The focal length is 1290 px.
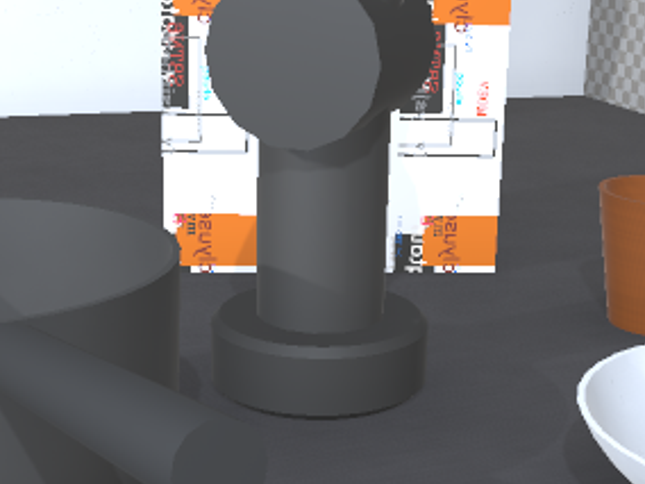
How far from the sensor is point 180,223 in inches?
30.75

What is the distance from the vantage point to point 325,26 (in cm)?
53.6

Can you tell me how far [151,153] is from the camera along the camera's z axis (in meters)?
1.114

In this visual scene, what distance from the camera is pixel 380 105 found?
1.830 feet

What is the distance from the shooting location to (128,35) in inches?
50.20

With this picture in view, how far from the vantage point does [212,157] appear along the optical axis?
771 millimetres

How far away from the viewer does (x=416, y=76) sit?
0.594 metres

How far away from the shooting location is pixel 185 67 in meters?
0.756

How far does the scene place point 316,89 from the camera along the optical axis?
0.545 m
